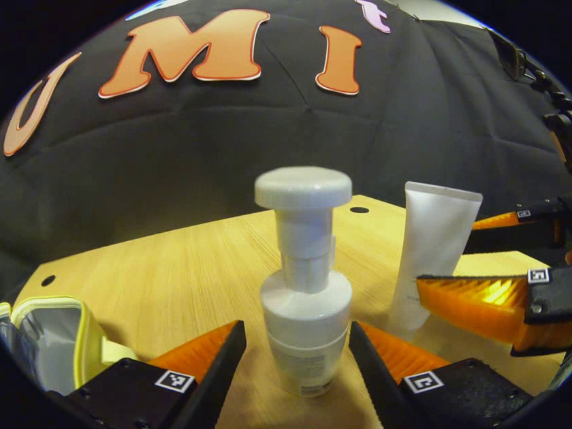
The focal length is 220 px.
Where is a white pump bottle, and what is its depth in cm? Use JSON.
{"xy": [306, 282], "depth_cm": 9.5}
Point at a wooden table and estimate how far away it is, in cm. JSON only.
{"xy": [169, 275], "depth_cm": 31.8}
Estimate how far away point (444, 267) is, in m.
0.143
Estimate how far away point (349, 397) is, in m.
0.141
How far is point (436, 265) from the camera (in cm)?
14.5
